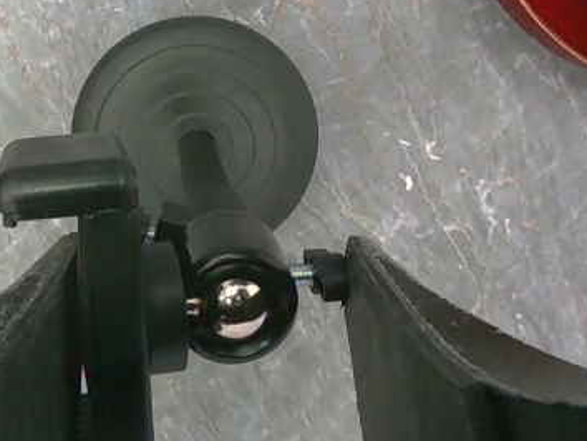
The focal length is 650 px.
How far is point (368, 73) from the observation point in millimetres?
369

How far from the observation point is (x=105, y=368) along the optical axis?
13.2 centimetres

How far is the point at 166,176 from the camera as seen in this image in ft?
1.003

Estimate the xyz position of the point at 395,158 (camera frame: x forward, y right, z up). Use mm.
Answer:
(381, 58, 36)

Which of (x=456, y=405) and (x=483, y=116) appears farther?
(x=483, y=116)

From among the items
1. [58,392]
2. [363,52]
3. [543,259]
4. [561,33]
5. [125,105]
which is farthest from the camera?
[543,259]

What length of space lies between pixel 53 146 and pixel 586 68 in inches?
15.35

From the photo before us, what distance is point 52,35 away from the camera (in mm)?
301

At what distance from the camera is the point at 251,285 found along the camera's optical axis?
15.0 cm

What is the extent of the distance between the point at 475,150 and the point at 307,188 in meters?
0.120

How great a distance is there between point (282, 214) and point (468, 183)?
0.421 ft

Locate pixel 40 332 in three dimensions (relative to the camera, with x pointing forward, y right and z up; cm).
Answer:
(9.7, -3.9, -1.7)

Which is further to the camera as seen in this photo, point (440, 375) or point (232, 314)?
point (232, 314)

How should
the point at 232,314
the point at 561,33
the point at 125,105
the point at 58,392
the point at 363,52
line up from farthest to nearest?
the point at 561,33
the point at 363,52
the point at 125,105
the point at 232,314
the point at 58,392

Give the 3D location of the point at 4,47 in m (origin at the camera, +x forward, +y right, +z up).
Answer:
(0.292, -0.138, 0.082)

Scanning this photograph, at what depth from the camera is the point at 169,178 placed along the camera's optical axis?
30.6 centimetres

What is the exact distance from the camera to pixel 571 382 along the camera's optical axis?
7.6 centimetres

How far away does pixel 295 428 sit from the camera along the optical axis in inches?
14.70

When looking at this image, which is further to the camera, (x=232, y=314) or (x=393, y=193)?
(x=393, y=193)

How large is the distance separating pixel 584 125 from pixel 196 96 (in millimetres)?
266

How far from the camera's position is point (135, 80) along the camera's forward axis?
0.955 ft

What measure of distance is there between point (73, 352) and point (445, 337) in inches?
2.70

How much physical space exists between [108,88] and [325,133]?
126 millimetres
